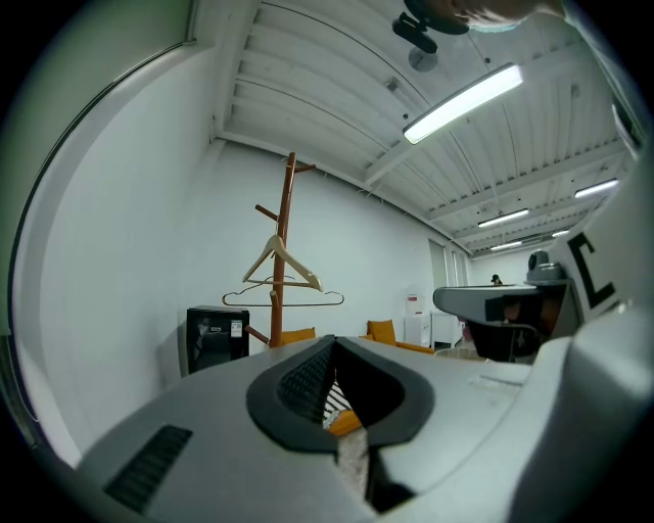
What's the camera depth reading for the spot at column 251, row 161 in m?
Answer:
roughly 1.46 meters
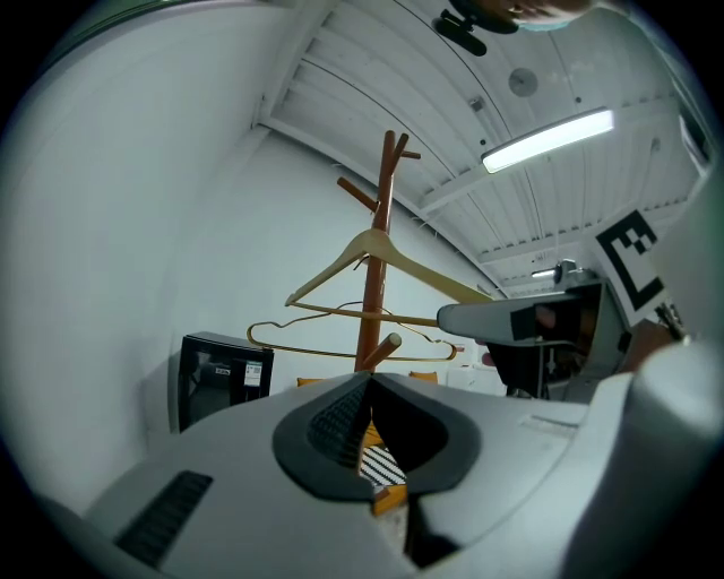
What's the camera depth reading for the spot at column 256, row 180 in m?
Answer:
roughly 1.07 meters
